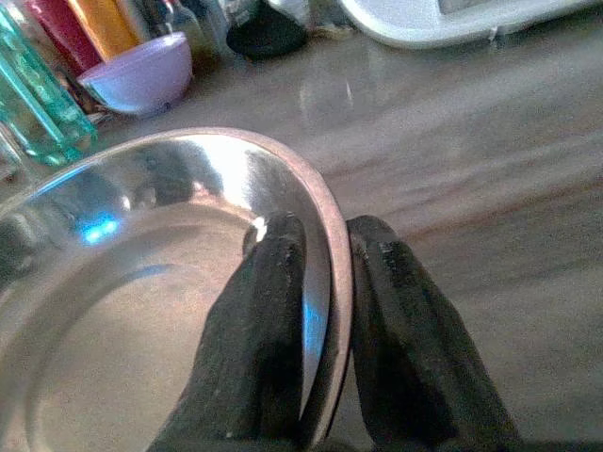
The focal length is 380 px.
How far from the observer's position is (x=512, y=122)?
169mm

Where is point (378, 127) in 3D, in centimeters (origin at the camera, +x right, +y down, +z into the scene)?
(4.2, -5.1, 20.7)

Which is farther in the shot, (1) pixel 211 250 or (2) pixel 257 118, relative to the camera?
(2) pixel 257 118

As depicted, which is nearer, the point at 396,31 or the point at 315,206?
the point at 315,206

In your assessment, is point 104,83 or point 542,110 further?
point 104,83

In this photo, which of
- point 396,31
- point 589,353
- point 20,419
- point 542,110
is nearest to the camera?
point 589,353

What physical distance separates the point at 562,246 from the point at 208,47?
1.588ft

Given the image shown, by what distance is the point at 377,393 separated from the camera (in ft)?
0.22

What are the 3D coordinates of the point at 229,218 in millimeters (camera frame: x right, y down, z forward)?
(-30, -1, 162)

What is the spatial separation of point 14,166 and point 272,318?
0.39 m

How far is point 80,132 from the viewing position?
15.62 inches

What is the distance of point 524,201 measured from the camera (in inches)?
5.03

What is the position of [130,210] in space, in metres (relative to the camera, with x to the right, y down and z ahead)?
(-0.077, -0.005, 0.171)

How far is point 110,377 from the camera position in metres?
0.13

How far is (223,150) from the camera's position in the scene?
0.15 metres

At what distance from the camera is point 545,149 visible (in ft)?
0.48

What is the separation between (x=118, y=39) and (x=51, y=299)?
17.04 inches

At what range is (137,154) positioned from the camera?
0.533ft

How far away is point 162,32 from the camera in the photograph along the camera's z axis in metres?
0.47

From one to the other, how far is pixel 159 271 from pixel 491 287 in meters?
0.12

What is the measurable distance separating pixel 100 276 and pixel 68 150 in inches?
11.10

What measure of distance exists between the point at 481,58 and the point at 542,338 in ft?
0.66

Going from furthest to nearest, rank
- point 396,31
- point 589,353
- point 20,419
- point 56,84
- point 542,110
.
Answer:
point 56,84
point 396,31
point 542,110
point 20,419
point 589,353
